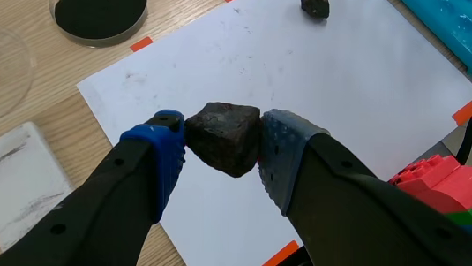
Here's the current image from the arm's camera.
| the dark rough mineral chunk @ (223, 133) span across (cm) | 3.0 |
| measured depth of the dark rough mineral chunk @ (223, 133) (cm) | 13.4 |
